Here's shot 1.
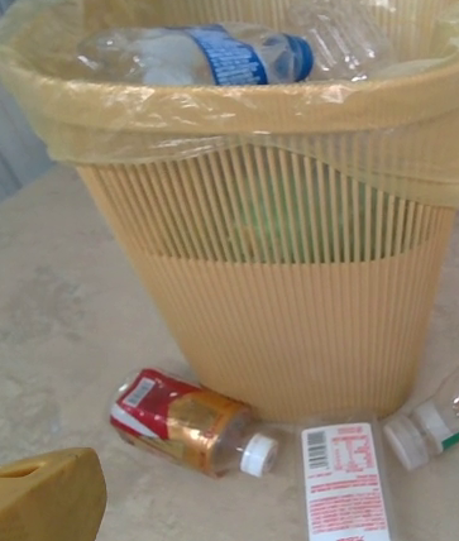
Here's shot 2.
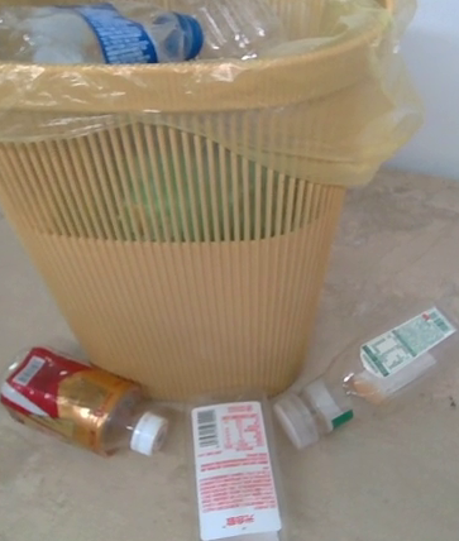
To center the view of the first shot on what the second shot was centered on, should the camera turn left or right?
right

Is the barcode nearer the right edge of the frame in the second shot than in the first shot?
no

